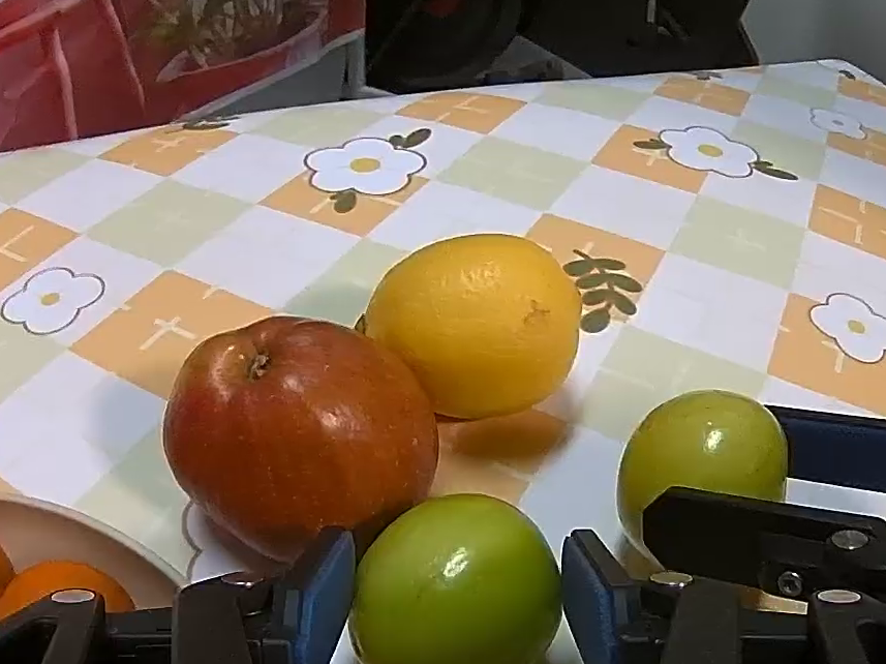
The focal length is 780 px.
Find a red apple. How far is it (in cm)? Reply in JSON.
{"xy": [294, 427], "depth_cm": 17.1}
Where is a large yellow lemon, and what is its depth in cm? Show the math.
Position in the image: (478, 310)
Edges: (420, 249), (548, 394)
Apparent size = √((548 − 420)² + (394 − 249)²) = 193 px
True size ≈ 5.5 cm
Distance = focal length × true size ÷ apparent size = 780 × 5.5 ÷ 193 = 22.2 cm
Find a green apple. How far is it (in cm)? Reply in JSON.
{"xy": [707, 441], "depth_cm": 16.8}
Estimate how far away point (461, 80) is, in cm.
133.9
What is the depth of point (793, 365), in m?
0.266
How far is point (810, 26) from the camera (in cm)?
120.0
